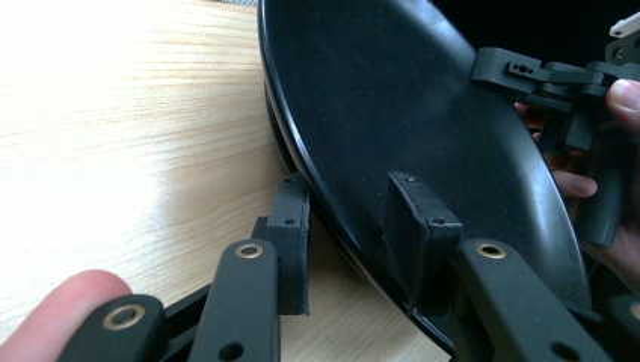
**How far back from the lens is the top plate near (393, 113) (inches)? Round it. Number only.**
7

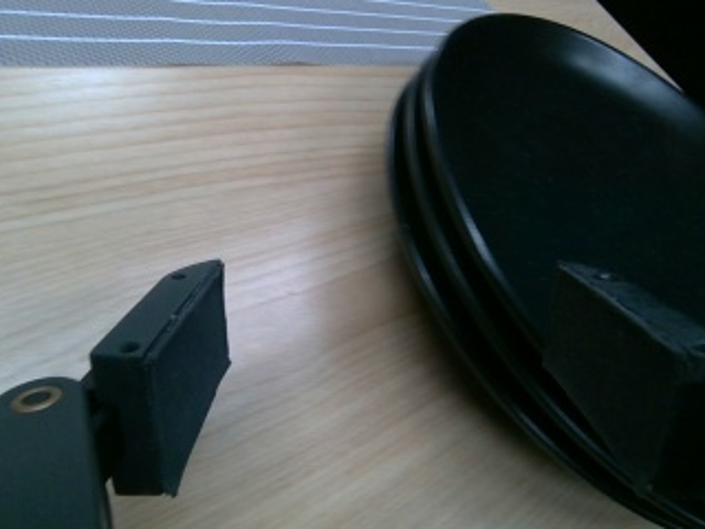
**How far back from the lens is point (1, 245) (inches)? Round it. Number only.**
5

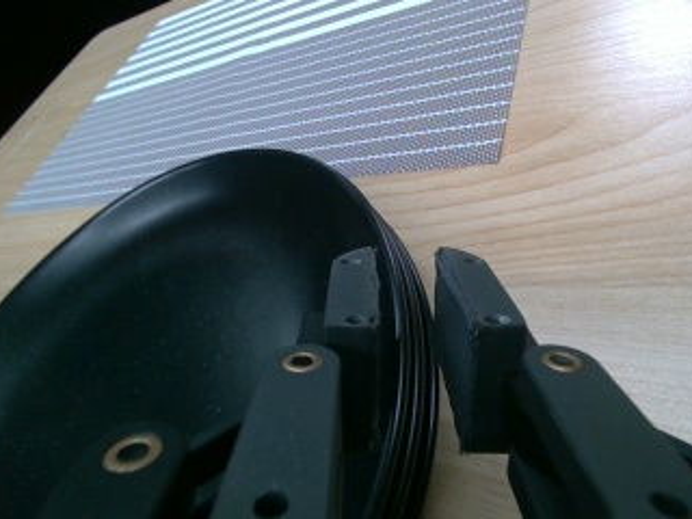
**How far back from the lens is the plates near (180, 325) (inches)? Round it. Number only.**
8

